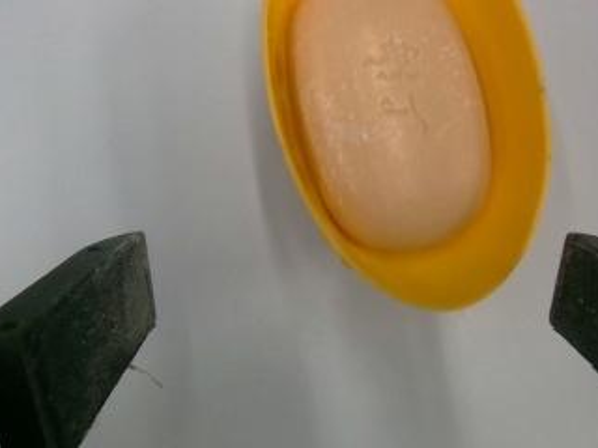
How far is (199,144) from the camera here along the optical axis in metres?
0.173

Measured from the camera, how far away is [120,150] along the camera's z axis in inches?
6.91

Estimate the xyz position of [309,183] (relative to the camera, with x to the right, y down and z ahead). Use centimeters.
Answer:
(0.3, -1.2, 11.8)

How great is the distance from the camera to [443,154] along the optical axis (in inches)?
4.46

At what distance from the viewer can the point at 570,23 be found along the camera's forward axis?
164mm

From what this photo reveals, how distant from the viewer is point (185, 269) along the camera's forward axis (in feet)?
0.554

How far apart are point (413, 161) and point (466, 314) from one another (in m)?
0.079

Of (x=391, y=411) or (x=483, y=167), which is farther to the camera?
(x=391, y=411)

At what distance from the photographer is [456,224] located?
118 millimetres

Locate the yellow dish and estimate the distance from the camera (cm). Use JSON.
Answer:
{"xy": [522, 148], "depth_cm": 11.7}

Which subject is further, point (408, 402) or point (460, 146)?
point (408, 402)

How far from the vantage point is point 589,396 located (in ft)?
0.501

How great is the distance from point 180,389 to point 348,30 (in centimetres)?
14.6

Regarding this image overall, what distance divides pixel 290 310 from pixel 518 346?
92 millimetres

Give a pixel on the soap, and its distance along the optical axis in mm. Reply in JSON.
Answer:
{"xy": [387, 120], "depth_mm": 113}

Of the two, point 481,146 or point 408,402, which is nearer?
point 481,146

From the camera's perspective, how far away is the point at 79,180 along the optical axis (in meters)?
0.176

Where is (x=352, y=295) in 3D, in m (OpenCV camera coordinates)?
(0.022, 0.029, 0.163)

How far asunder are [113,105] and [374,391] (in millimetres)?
161
